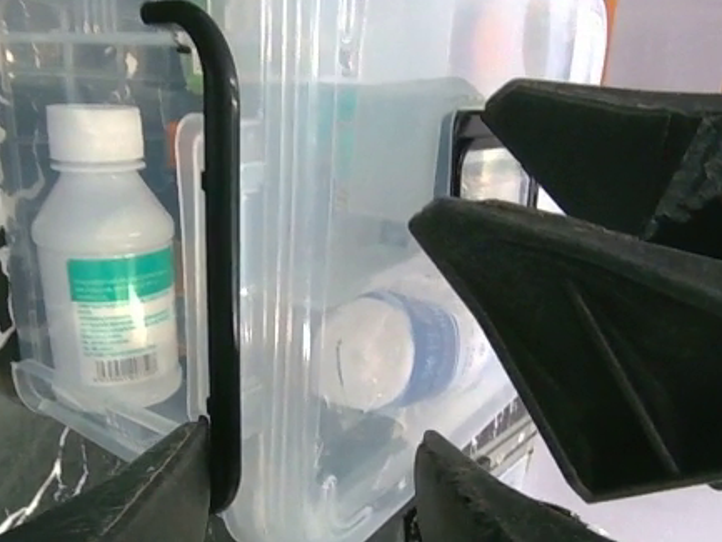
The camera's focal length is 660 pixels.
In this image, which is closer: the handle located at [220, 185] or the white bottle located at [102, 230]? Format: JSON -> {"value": "handle"}
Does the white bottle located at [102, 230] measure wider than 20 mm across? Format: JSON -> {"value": true}
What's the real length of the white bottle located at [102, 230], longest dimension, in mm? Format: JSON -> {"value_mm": 92}
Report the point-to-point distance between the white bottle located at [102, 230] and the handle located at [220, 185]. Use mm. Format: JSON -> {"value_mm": 90}
